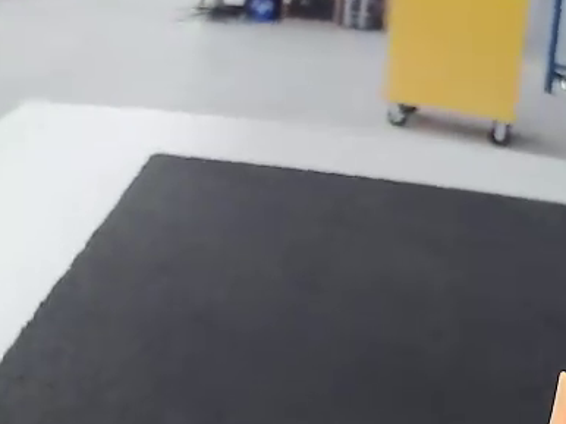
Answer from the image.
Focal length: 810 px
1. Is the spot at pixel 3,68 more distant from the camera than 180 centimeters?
yes
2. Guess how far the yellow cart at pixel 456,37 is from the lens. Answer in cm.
356 centimeters
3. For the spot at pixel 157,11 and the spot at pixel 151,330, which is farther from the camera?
the spot at pixel 157,11
